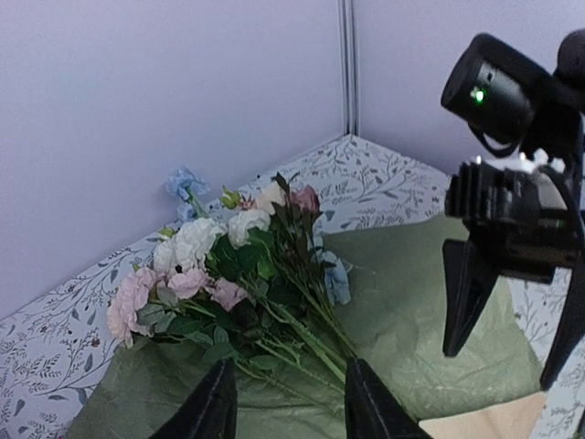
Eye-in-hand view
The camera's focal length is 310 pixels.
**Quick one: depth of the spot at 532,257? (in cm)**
approx. 15 cm

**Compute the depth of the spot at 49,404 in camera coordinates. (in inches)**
approx. 11 in

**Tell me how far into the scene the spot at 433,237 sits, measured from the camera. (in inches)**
approx. 18 in

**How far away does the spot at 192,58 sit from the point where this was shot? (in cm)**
approx. 47 cm

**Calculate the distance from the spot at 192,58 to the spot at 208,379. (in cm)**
approx. 53 cm

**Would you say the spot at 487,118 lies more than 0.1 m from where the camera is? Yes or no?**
yes

